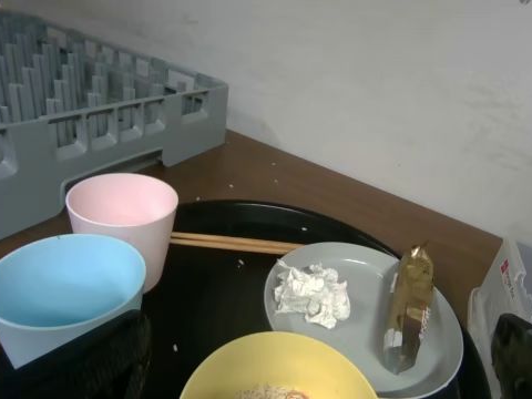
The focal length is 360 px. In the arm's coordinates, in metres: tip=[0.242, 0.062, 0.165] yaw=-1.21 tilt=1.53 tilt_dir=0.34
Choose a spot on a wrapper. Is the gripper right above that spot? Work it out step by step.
Wrapper: at (408, 305)
Where the gripper would land: below the image
Offset right in the image ≈ 0.113 m
Offset up in the image ≈ 0.168 m
Image right, in the arm's axes = (cos(yaw), sin(yaw)) = (cos(-1.21), sin(-1.21)) = (0.353, -0.936)
Image up, in the arm's axes = (-sin(yaw), cos(yaw)) = (0.936, 0.353)
Move = offset right * image right + offset up * image up = 0.113 * (0.353, -0.936) + 0.168 * (0.936, 0.353) = (0.197, -0.046) m
Goal = tip + move = (0.242, 0.062) + (0.197, -0.046) = (0.439, 0.016) m
Length of the move = sqrt(0.197^2 + (-0.046)^2) = 0.202 m
Lined up (within 0.02 m)? 0.202 >= 0.02, so no
